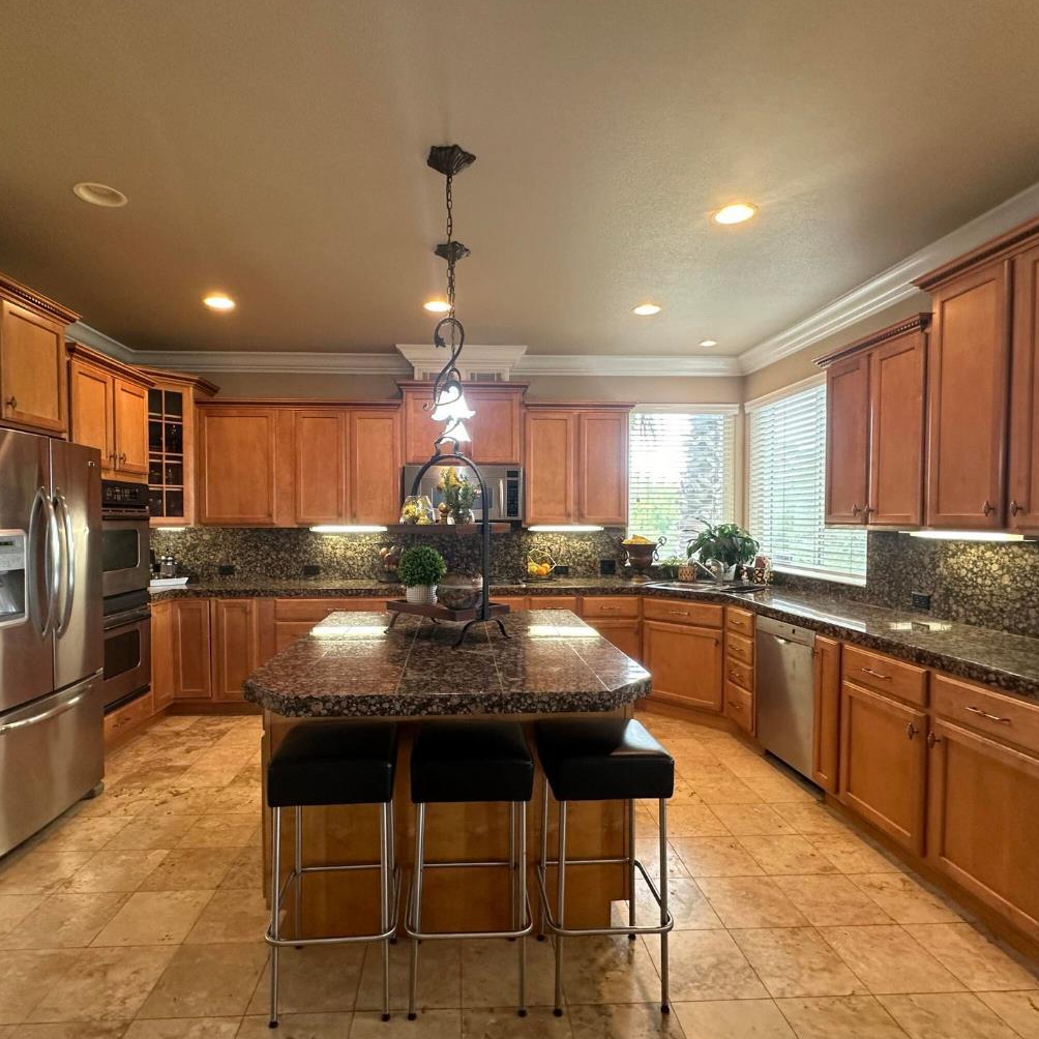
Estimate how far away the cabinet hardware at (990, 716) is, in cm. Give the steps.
Edge pixels: (964, 707), (1011, 723)
Real size ≈ 16.4 cm
Size in pixels = √((1011 - 964)² + (723 - 707)²) = 50 px
Focal length ≈ 630 px
Distance = focal length × real size / size in pixels = 630 × 16.4 / 50 = 206.6 cm
